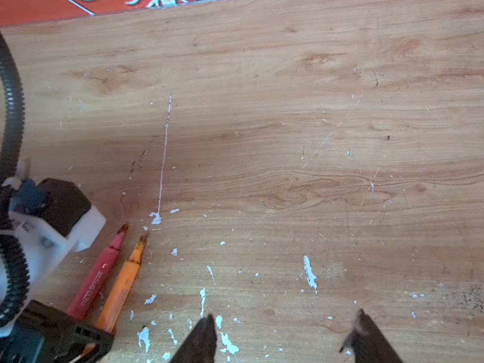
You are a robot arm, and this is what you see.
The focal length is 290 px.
1. In image terms, is the needed movement of the orange pen at (116,297) to the left or to the right to align it with the gripper?
right
2. Does the pink pen at (102,267) sit right of your fingertips?
no
